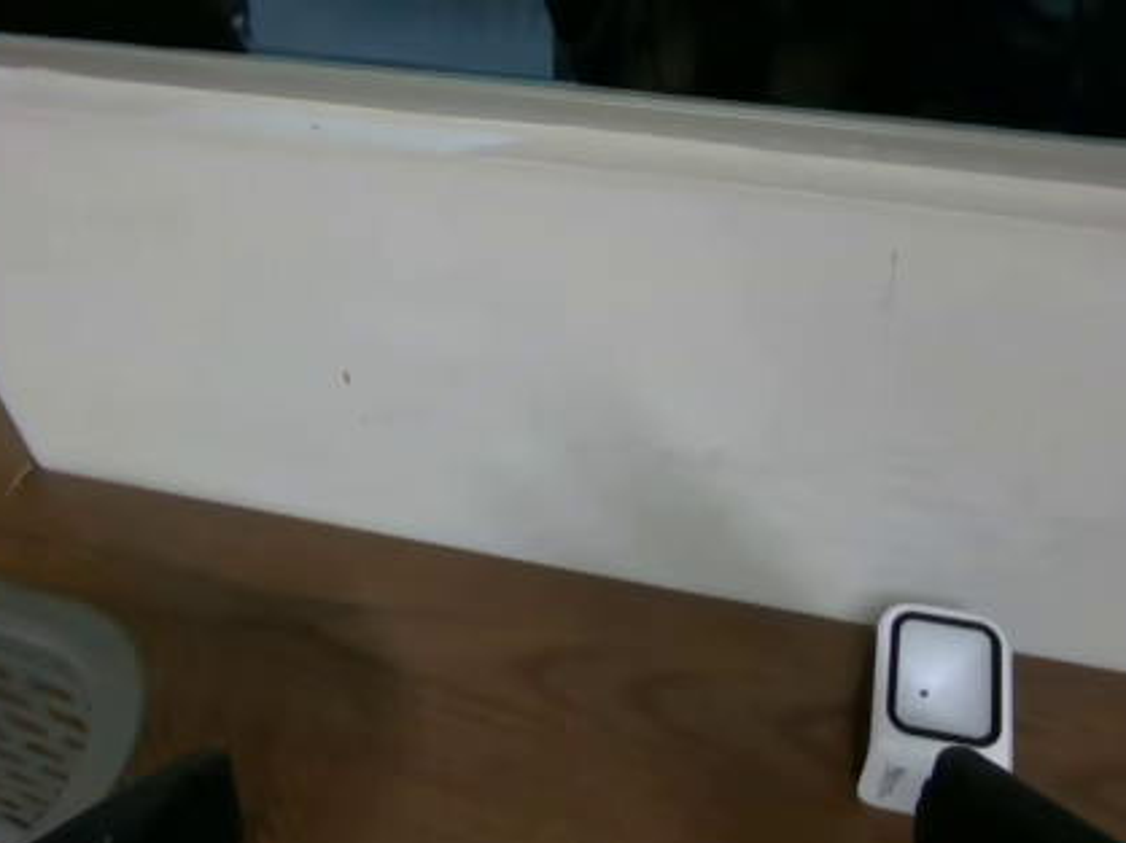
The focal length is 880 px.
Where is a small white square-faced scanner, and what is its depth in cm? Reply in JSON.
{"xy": [946, 661], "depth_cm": 58.8}
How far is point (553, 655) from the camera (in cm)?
68.6
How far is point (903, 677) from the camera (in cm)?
58.4
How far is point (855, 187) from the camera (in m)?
0.474
